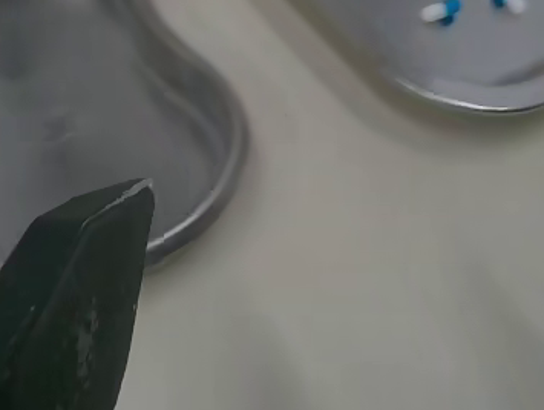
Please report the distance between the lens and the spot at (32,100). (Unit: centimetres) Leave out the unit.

21.9

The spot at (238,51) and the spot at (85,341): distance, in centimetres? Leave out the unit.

18.5

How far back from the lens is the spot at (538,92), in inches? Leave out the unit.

8.2

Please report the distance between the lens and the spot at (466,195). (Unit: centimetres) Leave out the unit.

20.8

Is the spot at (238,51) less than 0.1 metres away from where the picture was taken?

no

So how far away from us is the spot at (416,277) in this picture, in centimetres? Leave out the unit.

19.2

